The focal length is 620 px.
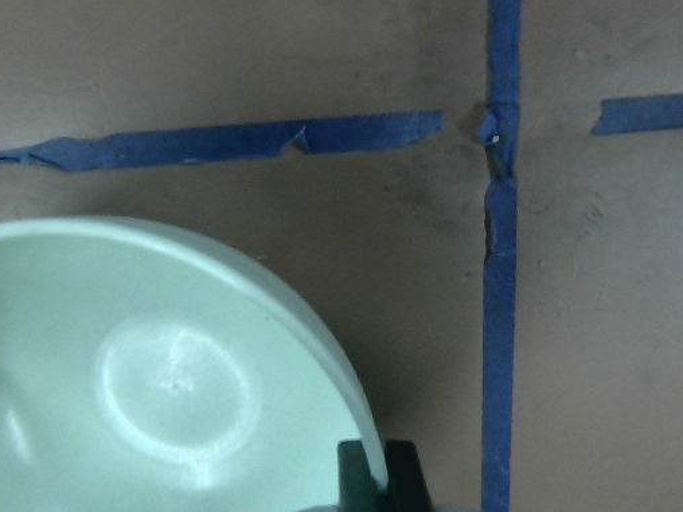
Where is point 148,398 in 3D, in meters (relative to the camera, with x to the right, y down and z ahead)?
(-0.060, 0.044, 0.194)

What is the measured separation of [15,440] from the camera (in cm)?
18.5

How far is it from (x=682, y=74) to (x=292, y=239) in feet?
0.399

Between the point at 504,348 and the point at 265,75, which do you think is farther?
the point at 504,348

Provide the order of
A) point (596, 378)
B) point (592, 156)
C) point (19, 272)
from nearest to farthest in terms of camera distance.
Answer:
point (19, 272)
point (592, 156)
point (596, 378)

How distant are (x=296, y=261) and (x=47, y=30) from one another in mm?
93

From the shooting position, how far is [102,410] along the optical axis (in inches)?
7.66

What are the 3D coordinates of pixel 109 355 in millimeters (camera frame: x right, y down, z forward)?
(-70, 30, 188)

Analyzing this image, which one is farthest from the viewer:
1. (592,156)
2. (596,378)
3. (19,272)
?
(596,378)

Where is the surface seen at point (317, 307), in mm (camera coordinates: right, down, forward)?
(-7, 16, 192)

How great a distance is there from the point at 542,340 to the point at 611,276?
2.9 centimetres

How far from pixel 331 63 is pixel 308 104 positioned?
13 mm

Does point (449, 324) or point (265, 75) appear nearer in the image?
point (265, 75)

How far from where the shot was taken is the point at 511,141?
0.180m

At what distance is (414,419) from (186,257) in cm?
9.7

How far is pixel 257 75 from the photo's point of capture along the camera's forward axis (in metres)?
0.172

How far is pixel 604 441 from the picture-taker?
0.694 feet

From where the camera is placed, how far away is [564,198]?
0.186 meters

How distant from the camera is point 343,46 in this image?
17.0cm

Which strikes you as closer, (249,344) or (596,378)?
(249,344)

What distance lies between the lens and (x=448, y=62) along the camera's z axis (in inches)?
6.82

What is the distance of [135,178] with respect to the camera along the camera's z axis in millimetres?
178

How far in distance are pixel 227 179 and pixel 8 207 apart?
0.064 metres
